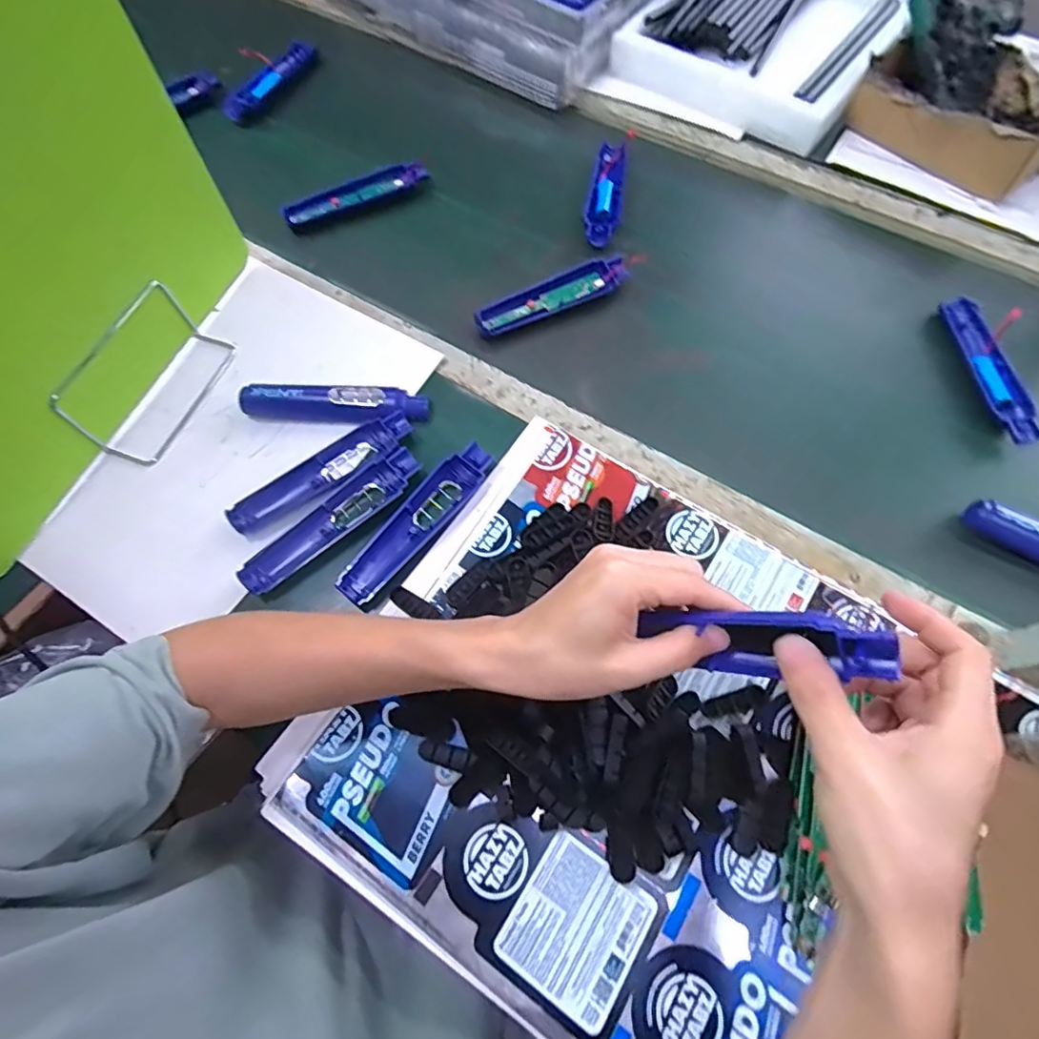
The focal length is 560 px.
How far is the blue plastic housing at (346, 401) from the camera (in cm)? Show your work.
Edge pixels: (238, 401), (430, 405)
Actual span ≈ 17.9 cm
Apparent span = √((430 − 238)² + (405 − 401)²) = 192 px
Distance from the camera = focal length × actual span / apparent span = 560 × 17.9 / 192 = 52.2 cm
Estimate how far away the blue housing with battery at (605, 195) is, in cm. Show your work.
Edge pixels: (620, 143), (596, 249)
Actual span ≈ 12.5 cm
Apparent span = √((620 − 596)² + (249 − 143)²) = 109 px
Distance from the camera = focal length × actual span / apparent span = 560 × 12.5 / 109 = 64.2 cm
